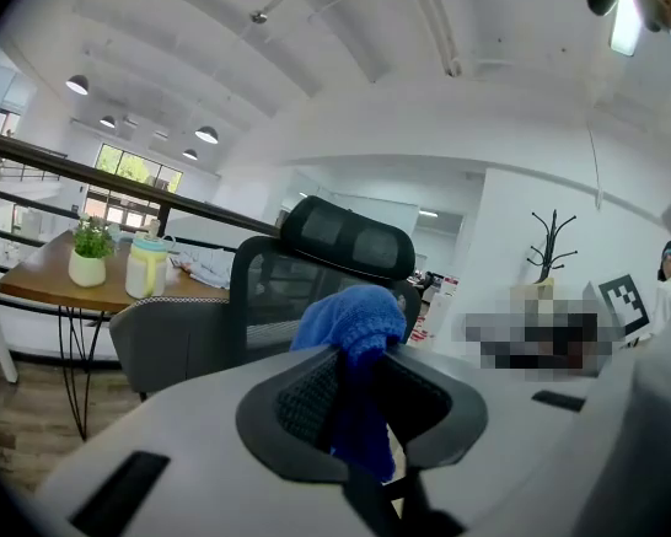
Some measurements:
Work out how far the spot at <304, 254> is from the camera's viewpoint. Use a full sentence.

The camera is separated from the spot at <304, 254> by 0.47 meters.

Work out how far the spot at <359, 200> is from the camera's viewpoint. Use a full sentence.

The camera is separated from the spot at <359, 200> by 4.17 meters.

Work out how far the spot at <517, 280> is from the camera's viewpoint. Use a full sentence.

The camera is separated from the spot at <517, 280> by 1.00 meters.

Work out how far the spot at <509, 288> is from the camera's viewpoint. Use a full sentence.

The camera is separated from the spot at <509, 288> by 1.03 meters.

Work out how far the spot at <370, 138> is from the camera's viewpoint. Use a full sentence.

The camera is separated from the spot at <370, 138> by 1.87 meters.

